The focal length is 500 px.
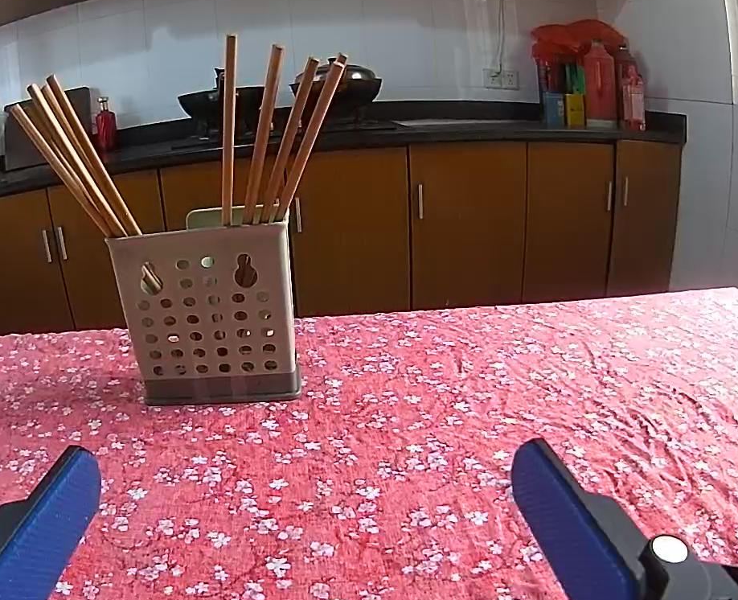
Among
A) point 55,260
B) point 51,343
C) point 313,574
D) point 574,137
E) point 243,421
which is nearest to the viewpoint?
point 313,574

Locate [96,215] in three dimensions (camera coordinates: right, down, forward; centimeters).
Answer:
(-18.7, -5.9, 30.4)

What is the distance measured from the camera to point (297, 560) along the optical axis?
9.24 inches

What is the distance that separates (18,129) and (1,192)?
57.2 cm

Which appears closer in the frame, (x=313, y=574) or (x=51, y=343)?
(x=313, y=574)

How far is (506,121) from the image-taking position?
1.90 meters

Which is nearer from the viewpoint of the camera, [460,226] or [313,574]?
[313,574]

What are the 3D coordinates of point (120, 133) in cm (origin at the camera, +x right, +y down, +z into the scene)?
(-98.6, -68.6, 175.2)

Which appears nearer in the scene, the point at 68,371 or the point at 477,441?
the point at 477,441

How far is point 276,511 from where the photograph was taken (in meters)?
0.27

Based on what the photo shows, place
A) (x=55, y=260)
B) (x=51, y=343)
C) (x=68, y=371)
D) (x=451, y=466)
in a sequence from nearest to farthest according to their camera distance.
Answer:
(x=451, y=466) < (x=68, y=371) < (x=51, y=343) < (x=55, y=260)

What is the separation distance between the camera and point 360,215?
1.51m

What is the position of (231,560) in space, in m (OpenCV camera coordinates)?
(-0.070, 0.139, 0.231)

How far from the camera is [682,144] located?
162.7 centimetres

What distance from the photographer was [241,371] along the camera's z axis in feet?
1.22

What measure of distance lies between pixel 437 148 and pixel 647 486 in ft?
4.42

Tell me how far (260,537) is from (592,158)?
1.70 m

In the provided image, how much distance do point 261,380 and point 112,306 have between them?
1.30 metres

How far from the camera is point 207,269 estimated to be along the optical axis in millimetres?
334

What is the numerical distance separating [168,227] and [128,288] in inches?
46.29

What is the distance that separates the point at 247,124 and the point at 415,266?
0.74 metres

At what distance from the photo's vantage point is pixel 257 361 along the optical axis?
37.0 cm

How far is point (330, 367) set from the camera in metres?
0.43
